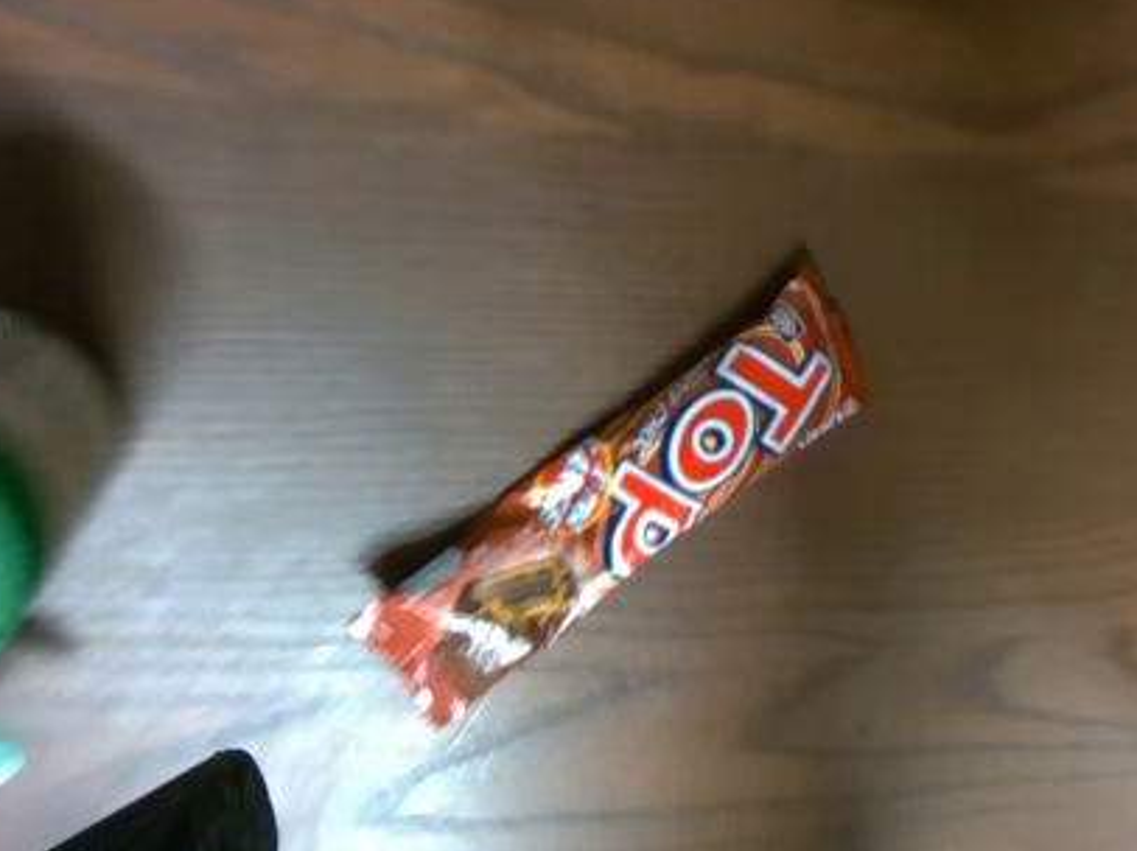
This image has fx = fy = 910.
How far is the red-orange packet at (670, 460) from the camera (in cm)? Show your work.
Actual size ≈ 17.2 cm
Edge pixels: (398, 670), (844, 326)
Size in the image = √((844 − 398)² + (670 − 326)²) = 563 px
Depth = focal length × actual size / size in the image = 910 × 17.2 / 563 = 27.8 cm
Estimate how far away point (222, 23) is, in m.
0.215
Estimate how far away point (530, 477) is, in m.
0.281
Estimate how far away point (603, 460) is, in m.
0.273
